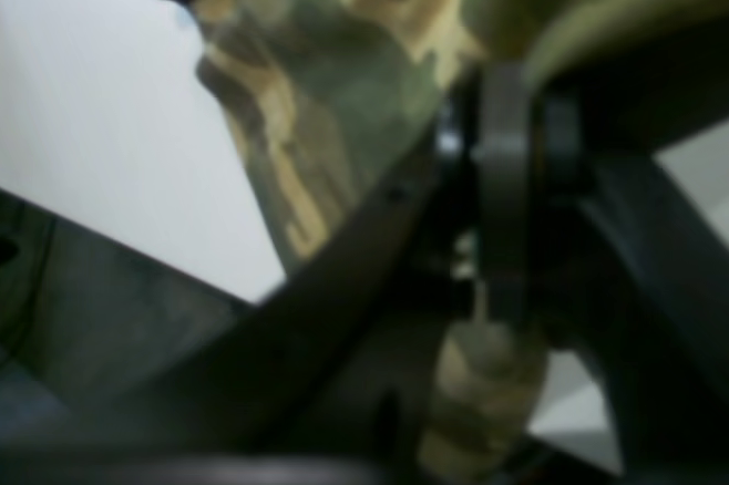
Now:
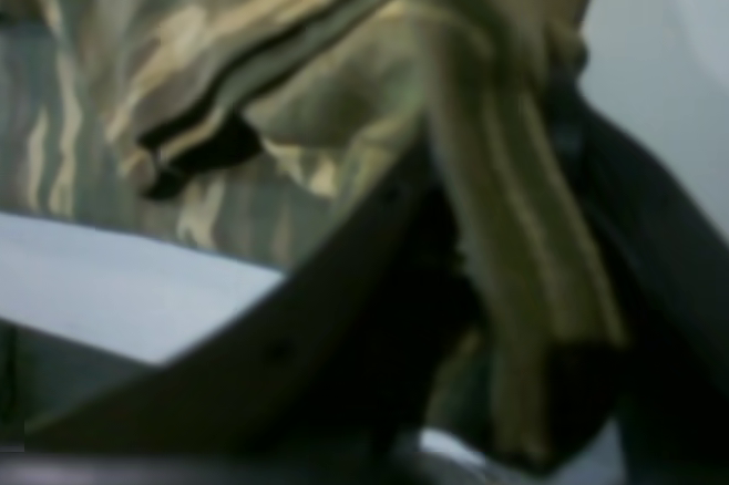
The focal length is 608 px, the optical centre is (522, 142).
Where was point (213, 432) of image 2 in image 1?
on the gripper
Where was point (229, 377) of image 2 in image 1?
on the gripper
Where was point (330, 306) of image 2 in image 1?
on the gripper
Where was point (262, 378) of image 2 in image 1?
on the gripper
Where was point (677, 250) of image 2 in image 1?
on the gripper
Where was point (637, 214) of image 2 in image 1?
on the gripper
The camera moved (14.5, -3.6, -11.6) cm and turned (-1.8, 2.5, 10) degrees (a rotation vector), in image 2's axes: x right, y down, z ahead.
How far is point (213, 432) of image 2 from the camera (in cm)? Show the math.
In image 1: it moves with the camera, so can't triangulate
Estimated depth: about 4.9 cm
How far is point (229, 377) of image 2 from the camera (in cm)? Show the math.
In image 1: it moves with the camera, so can't triangulate
Estimated depth: about 5.6 cm
